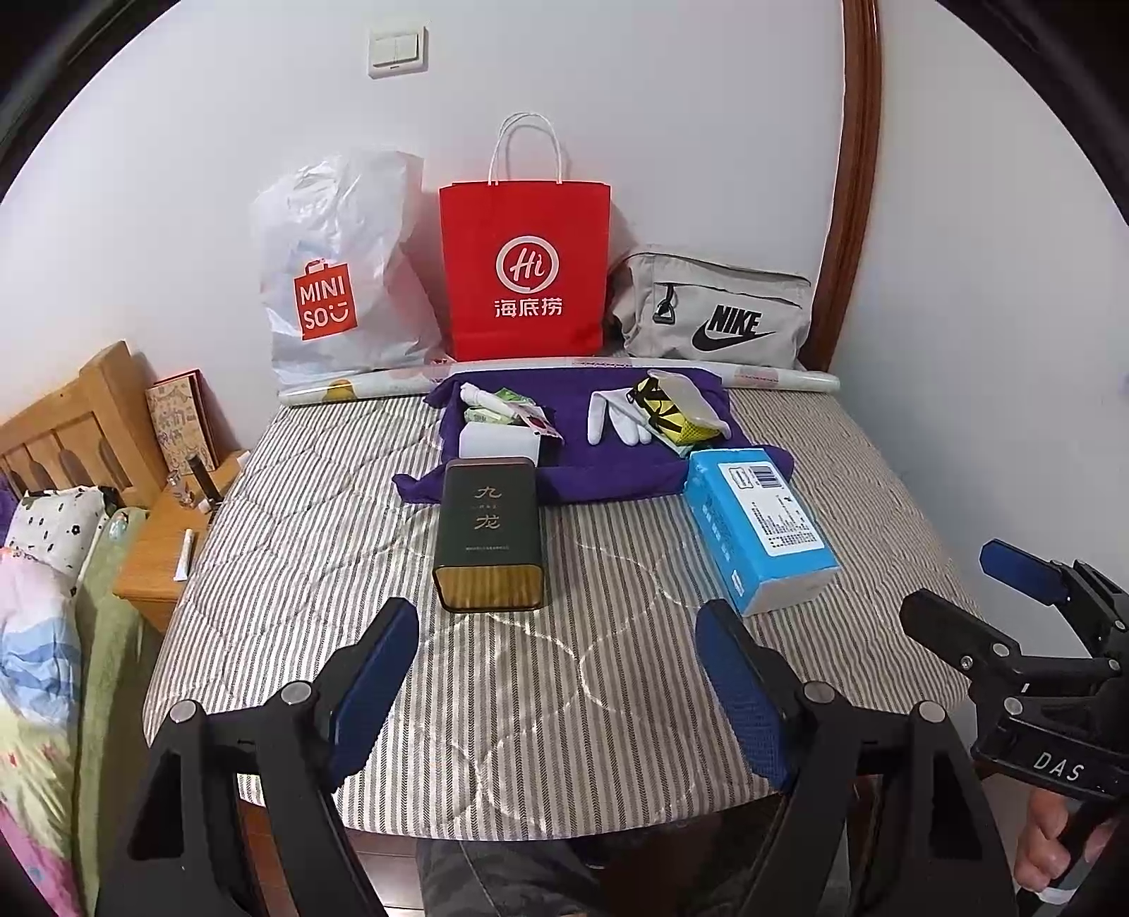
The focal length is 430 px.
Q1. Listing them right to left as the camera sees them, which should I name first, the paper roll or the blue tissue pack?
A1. The blue tissue pack

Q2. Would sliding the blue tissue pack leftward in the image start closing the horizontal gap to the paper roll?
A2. Yes

